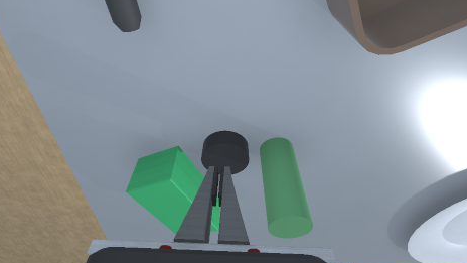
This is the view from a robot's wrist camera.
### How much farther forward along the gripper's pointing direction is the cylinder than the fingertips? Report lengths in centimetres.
3.0 cm.

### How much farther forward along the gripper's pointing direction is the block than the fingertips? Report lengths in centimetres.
4.4 cm.

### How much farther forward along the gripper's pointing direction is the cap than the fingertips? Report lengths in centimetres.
7.2 cm.

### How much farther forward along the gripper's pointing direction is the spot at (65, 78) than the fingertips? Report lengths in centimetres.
8.6 cm.

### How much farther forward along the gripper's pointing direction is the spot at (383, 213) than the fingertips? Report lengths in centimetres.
9.4 cm.

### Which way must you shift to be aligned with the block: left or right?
Left.

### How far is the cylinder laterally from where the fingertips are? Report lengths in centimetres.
Right 4.8 cm.

